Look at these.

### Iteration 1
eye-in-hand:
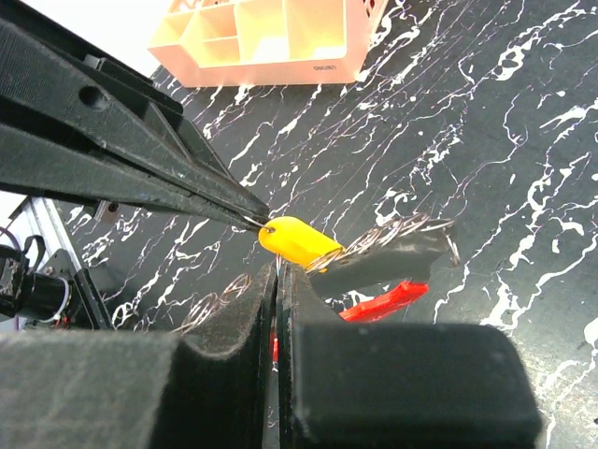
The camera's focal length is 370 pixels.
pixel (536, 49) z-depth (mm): 362
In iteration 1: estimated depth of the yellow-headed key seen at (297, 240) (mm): 163

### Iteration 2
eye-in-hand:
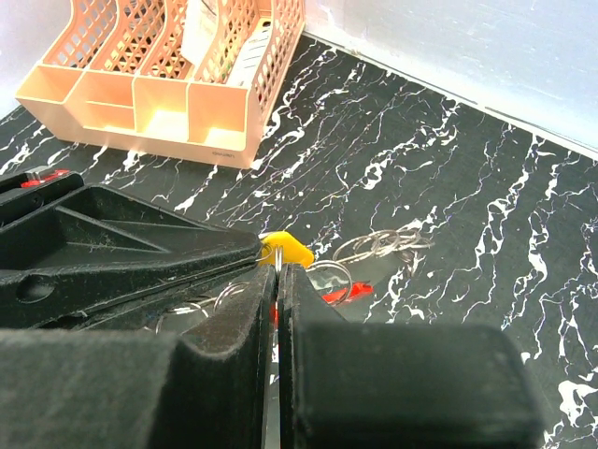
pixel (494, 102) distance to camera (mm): 518
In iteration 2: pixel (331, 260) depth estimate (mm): 439

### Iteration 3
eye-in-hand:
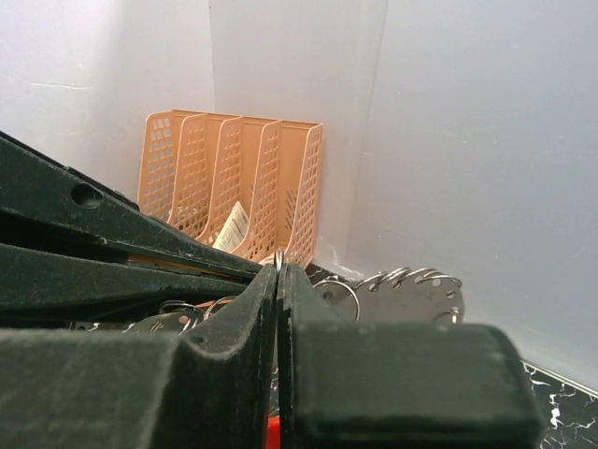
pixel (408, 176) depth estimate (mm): 604

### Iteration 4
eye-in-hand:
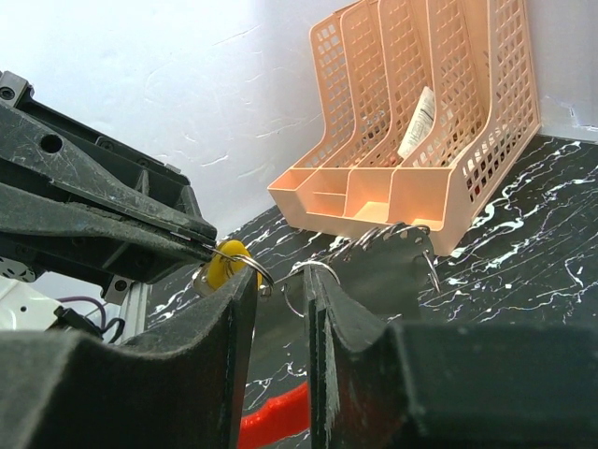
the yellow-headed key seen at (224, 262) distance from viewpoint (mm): 136

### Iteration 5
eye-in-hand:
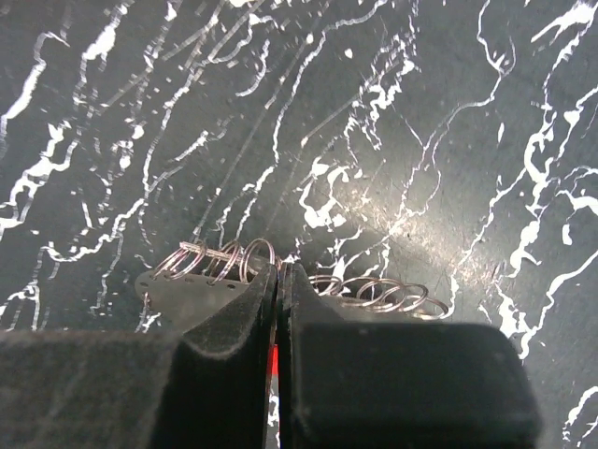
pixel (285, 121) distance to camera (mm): 231
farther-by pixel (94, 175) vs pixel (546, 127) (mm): 38
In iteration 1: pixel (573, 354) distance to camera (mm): 256
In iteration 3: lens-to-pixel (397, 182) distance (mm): 619
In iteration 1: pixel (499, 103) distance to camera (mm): 356
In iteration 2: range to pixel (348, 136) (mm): 520
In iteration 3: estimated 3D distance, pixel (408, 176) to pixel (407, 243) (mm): 114
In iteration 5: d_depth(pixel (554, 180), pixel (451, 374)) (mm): 177
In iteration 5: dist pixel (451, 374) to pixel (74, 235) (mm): 274
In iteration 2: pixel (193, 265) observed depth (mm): 140
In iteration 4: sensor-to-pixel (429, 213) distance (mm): 502
